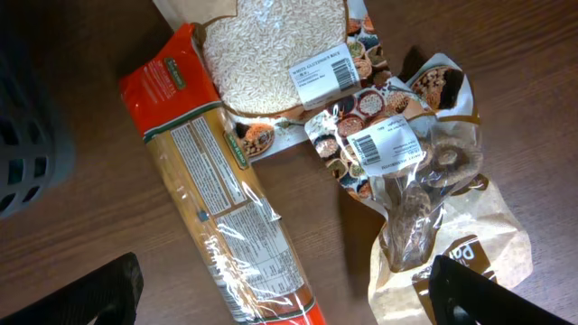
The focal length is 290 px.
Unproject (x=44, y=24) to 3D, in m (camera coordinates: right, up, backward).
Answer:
(-0.223, 0.126, -0.267)

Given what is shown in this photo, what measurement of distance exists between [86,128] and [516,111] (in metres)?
0.399

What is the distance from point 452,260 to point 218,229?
0.186m

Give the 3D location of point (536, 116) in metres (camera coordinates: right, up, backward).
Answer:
(0.226, 0.040, -0.261)

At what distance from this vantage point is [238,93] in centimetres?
23.8

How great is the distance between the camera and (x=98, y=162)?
281 mm

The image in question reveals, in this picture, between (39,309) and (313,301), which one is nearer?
(39,309)

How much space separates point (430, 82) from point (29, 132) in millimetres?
317

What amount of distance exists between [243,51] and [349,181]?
135 millimetres

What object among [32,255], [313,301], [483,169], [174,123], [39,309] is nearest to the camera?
[39,309]

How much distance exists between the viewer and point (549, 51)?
10.03 inches

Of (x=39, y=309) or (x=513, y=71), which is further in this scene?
(x=513, y=71)

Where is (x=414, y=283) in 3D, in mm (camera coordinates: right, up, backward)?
(114, -110, -261)

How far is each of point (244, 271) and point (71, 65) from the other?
9.71 inches

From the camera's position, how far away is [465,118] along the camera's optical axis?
9.20 inches

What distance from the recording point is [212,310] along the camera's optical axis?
294 mm

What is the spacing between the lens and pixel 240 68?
0.772ft

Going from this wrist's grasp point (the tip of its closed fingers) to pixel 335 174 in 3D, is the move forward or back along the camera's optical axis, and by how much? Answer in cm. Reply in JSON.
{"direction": "forward", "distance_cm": 14.1}

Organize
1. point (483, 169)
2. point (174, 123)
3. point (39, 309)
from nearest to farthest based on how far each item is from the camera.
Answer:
1. point (39, 309)
2. point (174, 123)
3. point (483, 169)

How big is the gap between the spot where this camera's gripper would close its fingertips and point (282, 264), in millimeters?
148

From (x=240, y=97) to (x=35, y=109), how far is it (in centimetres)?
16.8

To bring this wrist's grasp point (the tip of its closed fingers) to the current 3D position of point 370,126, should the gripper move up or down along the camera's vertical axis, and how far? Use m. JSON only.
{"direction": "up", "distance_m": 0.061}

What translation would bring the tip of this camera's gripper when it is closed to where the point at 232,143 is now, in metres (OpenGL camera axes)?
(-0.041, 0.048, -0.131)

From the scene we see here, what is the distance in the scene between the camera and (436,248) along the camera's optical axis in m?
0.252

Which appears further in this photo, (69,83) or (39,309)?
(69,83)

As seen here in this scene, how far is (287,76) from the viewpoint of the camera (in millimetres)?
236

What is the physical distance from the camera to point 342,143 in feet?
0.764
